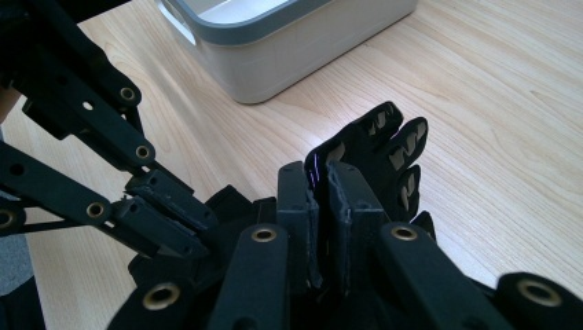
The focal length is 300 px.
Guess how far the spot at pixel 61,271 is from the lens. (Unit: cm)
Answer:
21.5 cm
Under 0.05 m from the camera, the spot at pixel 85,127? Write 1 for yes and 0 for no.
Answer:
0
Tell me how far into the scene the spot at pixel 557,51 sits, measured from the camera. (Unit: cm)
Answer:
29.0 cm
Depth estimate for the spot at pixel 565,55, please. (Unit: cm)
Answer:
28.7 cm
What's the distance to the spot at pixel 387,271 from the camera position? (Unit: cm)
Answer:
6.4 cm
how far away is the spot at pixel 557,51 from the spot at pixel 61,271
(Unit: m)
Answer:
0.473 m
